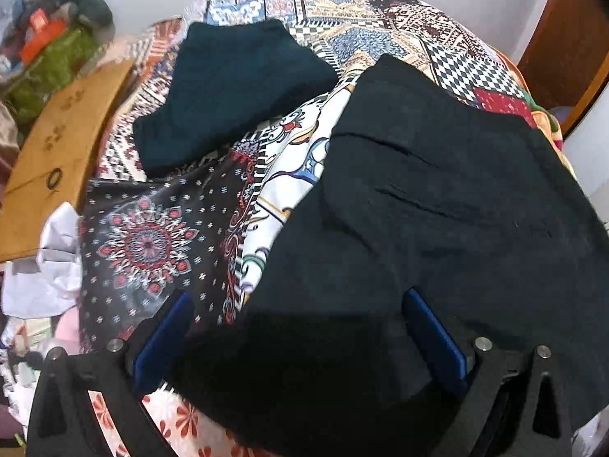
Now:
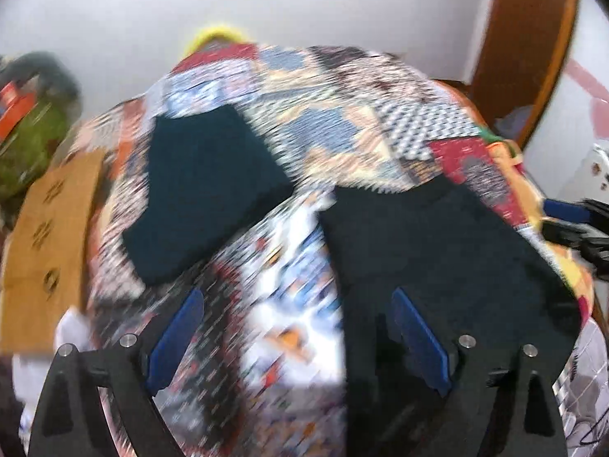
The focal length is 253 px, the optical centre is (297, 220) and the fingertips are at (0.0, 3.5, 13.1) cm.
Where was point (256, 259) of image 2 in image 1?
[280, 141]
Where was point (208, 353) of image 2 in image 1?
[202, 251]
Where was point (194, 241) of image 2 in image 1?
[211, 128]
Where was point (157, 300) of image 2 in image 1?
[158, 187]
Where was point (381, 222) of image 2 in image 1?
[426, 111]
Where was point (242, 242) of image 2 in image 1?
[267, 130]
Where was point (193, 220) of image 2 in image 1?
[215, 109]
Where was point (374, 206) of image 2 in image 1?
[422, 91]
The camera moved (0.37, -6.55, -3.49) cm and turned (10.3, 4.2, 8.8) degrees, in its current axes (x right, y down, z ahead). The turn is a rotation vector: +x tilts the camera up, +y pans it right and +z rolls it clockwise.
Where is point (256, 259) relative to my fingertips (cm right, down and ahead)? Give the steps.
In image 1: (280, 141)
Lens distortion: small
Corrected for the turn = (280, 141) rotated by (-10.3, -4.2, -8.8) degrees = (254, 193)
Parallax in y = 193 - 259 = -66 px
Pixels from centre = 193 - 220 = -27 px
Depth = (focal length · move down - pixels from centre · move ahead) / parallax = (253 · (-6.55) - (-27) · (-3.49)) / (-66) = (-1657.15 - 94.23) / (-66) = -1751.38 / (-66) = 26.5 cm
Right of the camera = (x - centre x) · depth / focal length = (256 - 297) · 26.5 / 253 = -4.3 cm
Down from the camera = (y - centre y) · depth / focal length = (259 - 220) · 26.5 / 253 = 4.1 cm
From the fingertips = (right, down, depth) - fingertips = (-4.3, 4.1, 26.5) - (0.0, 3.5, 13.1) = (-4.3, 0.6, 13.4) cm
Would closing now pinch that exact spot? no
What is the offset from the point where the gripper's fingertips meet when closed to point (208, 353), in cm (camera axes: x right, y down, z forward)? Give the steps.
In image 1: (202, 251)
Lens distortion: too large to triangulate
Depth by eye ≈ 24.2 cm
Right of the camera ≈ -9.9 cm
Down from the camera ≈ 14.8 cm
From the fingertips = (right, down, depth) - fingertips = (-9.9, 14.8, 24.2) - (0.0, 3.5, 13.1) = (-9.9, 11.3, 11.1) cm
Would closing now pinch that exact spot? no
